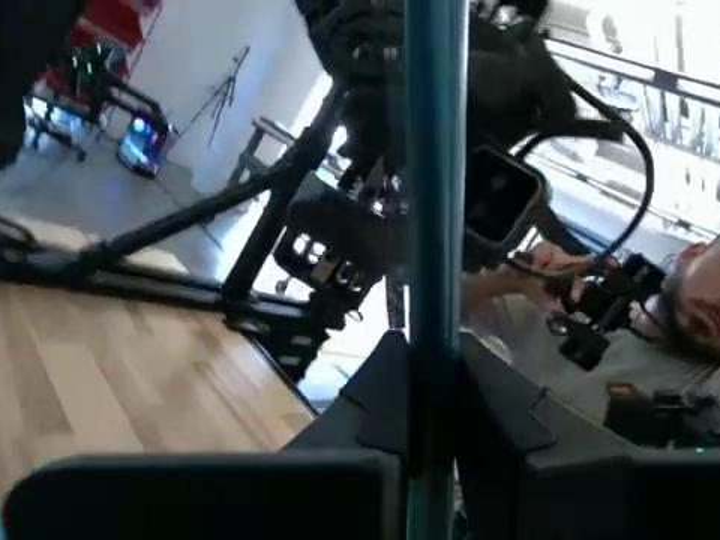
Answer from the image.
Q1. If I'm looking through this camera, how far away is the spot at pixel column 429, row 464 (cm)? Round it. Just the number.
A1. 8

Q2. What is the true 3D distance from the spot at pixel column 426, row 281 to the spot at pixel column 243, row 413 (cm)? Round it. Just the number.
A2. 52

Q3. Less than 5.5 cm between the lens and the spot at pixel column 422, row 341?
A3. No.

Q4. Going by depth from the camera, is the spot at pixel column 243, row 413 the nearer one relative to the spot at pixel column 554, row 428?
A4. No.

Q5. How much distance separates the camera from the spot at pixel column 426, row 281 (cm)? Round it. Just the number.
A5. 8

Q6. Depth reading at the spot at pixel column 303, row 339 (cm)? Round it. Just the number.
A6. 84

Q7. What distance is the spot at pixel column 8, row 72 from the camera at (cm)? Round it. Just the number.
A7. 42

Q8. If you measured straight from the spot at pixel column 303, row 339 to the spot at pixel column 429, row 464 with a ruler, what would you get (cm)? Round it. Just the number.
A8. 76

